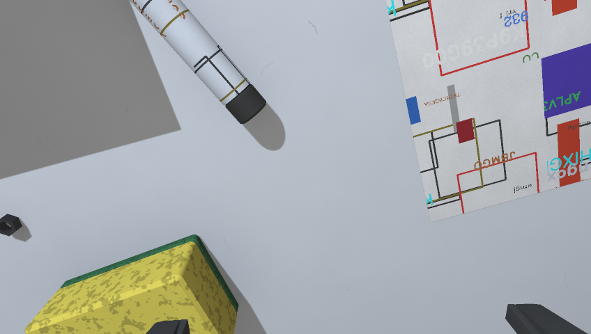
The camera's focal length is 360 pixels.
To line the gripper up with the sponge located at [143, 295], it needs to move 8.3 centimeters to the left.
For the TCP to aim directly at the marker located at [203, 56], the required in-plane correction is 5.0 centimeters to the left and 6.1 centimeters up.
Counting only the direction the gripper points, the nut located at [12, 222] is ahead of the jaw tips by 9.7 centimeters.
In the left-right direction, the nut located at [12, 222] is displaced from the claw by 16.0 centimeters to the left.
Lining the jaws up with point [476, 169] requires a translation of 8.3 centimeters to the right and 0.4 centimeters up.
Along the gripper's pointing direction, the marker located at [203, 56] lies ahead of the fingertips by 8.3 centimeters.
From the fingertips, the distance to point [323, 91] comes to 11.0 centimeters.
